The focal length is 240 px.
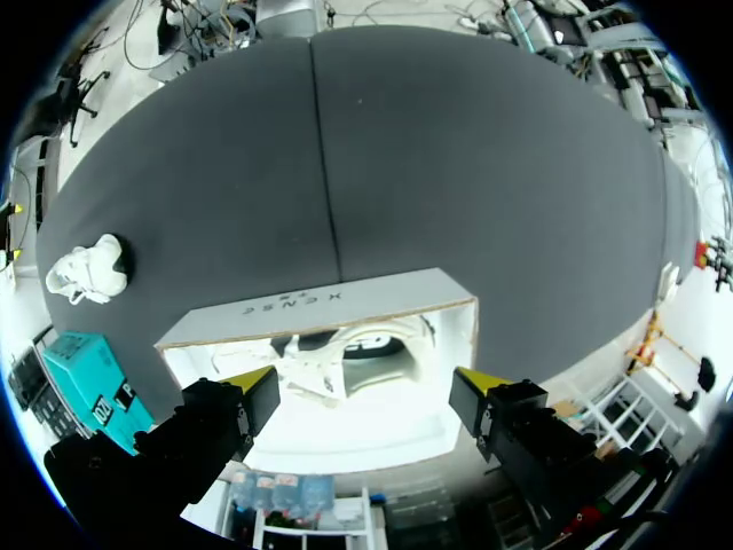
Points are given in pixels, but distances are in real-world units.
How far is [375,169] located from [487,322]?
28.0 cm

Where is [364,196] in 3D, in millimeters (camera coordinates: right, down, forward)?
(-3, -100, 273)

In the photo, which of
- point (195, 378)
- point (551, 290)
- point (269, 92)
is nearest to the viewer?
point (269, 92)

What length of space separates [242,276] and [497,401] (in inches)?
12.22

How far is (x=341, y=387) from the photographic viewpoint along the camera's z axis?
217 millimetres

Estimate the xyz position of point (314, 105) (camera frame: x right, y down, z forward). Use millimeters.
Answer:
(-64, -210, 230)

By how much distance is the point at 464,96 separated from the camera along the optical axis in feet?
0.769

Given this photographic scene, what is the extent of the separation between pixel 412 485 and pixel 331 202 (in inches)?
115.91

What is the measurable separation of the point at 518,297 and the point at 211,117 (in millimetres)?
526

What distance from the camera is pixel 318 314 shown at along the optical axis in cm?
23.8

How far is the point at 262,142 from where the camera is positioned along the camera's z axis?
23.8 cm

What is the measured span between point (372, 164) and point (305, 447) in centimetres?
47.6

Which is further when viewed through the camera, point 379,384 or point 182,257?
point 182,257

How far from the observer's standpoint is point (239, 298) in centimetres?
30.0

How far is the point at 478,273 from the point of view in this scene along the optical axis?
0.317 metres

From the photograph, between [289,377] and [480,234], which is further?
[480,234]

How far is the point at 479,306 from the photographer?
334mm

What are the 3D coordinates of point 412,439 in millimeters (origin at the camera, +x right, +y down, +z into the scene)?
(81, 280, 359)

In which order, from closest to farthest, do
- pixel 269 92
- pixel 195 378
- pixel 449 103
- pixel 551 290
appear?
pixel 269 92 → pixel 449 103 → pixel 195 378 → pixel 551 290

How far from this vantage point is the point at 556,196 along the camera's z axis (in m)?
0.287

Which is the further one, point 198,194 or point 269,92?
point 198,194

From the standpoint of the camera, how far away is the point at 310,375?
0.227 meters

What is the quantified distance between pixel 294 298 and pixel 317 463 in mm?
299
